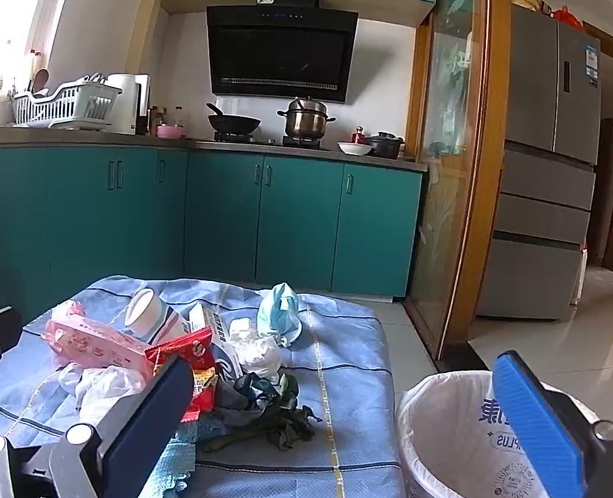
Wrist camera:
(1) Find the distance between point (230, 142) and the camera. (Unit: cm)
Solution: roughly 184.2 centimetres
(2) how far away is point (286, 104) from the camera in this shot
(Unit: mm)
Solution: roughly 2208 millimetres
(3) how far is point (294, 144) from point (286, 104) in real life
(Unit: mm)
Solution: roughly 390 millimetres
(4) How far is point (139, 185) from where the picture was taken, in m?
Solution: roughly 1.351 metres
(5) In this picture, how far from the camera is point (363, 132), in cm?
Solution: roughly 223.7 centimetres
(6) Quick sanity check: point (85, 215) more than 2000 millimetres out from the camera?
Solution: no
